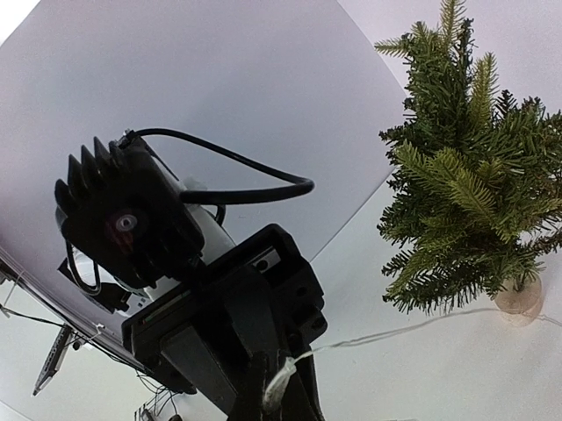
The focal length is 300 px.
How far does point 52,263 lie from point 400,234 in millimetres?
735

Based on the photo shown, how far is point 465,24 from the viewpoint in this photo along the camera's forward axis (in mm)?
179

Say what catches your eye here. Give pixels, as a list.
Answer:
- thin clear wire [414,329]

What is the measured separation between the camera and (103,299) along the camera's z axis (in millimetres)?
416

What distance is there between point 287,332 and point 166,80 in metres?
0.606

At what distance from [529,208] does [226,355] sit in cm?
19.4

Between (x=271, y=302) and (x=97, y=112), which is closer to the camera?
(x=271, y=302)

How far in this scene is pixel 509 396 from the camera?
25.9cm

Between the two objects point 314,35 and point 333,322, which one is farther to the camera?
point 314,35

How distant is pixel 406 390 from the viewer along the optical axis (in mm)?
380

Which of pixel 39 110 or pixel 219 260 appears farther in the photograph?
pixel 39 110

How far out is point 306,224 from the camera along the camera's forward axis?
30.27 inches

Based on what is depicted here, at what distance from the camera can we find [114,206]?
0.281 ft

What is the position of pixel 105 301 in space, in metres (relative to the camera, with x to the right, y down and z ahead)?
(-0.271, 0.145, 0.418)

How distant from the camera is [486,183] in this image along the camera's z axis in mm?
174

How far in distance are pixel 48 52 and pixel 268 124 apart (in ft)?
1.782

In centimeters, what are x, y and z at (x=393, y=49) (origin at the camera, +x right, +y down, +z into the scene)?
(10.8, -14.7, 23.4)

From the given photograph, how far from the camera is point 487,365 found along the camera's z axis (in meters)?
0.313
